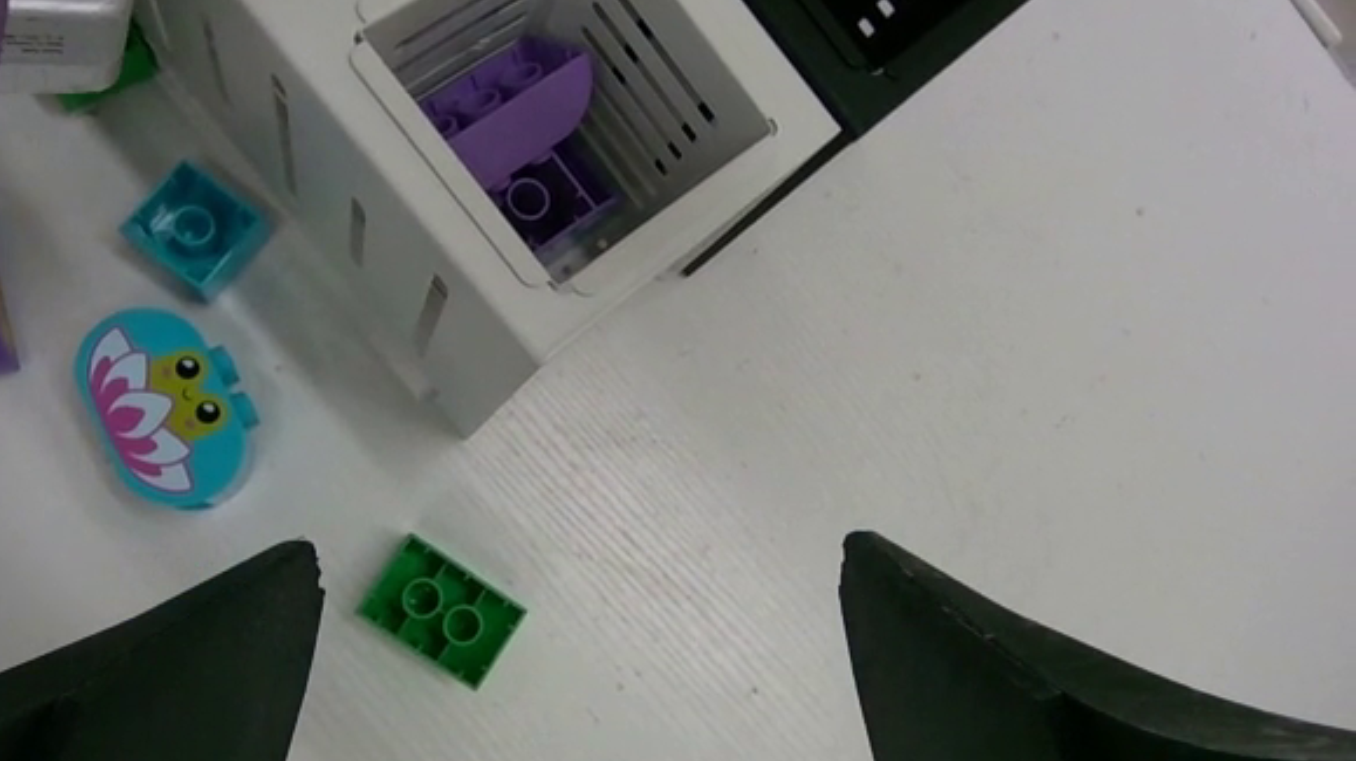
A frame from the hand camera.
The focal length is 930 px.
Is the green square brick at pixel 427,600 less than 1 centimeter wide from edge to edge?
no
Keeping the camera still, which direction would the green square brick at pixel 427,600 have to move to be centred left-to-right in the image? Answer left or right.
right
